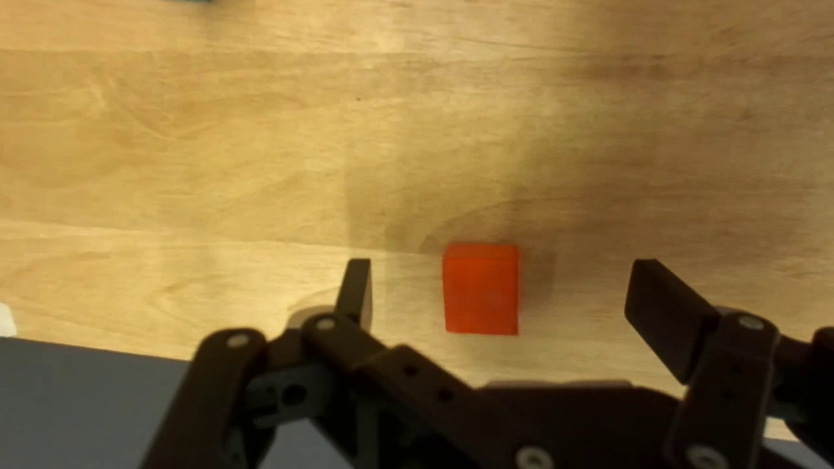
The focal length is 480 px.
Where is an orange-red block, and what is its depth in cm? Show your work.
Location: (479, 264)
Edges: (479, 333), (481, 244)
Apparent size = √((481 − 479)² + (333 − 244)²) = 89 px
Actual size ≈ 3.4 cm
Depth = focal length × actual size / apparent size = 480 × 3.4 / 89 = 18.3 cm
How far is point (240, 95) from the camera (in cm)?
18.4
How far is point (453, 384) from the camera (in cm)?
8.7
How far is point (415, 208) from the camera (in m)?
0.188
